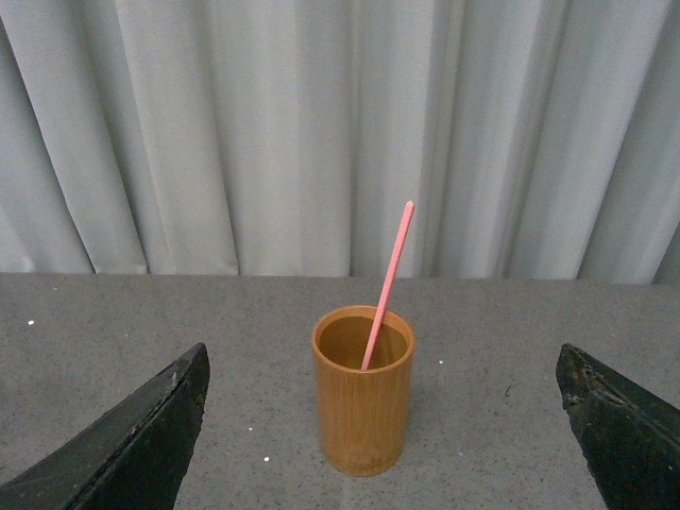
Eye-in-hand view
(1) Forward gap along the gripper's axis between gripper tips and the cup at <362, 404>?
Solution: About 5.9 inches, forward only.
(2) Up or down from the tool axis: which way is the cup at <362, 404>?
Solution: Move down.
